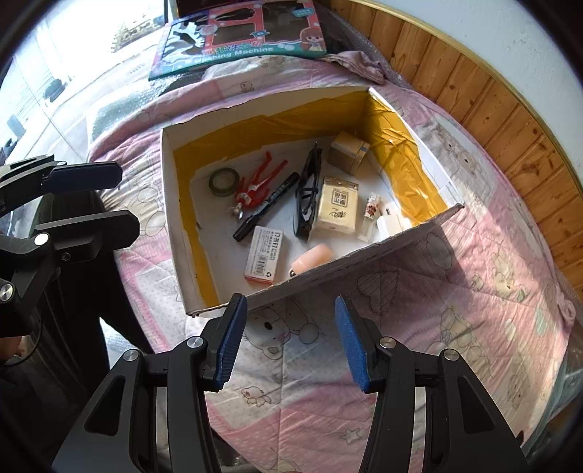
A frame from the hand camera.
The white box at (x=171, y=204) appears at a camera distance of 8 inches.
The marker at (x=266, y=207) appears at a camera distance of 12 inches.
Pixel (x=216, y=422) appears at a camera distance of 8 inches.
